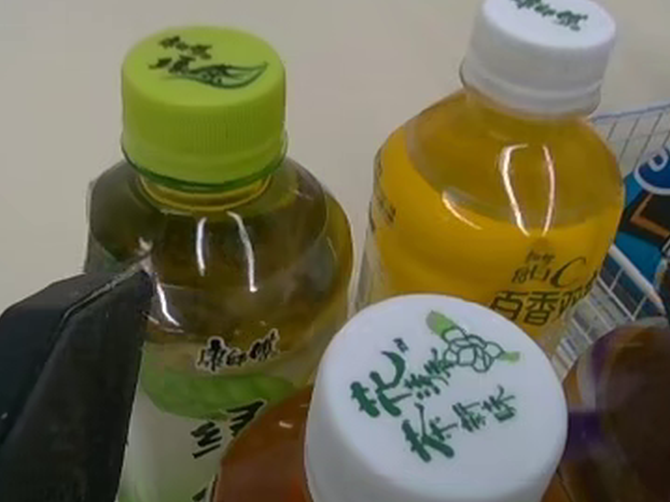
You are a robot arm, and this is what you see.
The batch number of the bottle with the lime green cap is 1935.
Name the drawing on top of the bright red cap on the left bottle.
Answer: That cap is lime green, not red; it shows a leaf.
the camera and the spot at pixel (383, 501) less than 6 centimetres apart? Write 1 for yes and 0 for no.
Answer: 0
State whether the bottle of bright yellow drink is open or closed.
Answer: Closed, with its cap on.
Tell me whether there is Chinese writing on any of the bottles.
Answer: Yes, there is Chinese writing on the bottles.
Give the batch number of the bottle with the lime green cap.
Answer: 1935
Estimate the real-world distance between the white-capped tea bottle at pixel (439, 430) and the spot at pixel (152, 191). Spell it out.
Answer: Eight centimetres
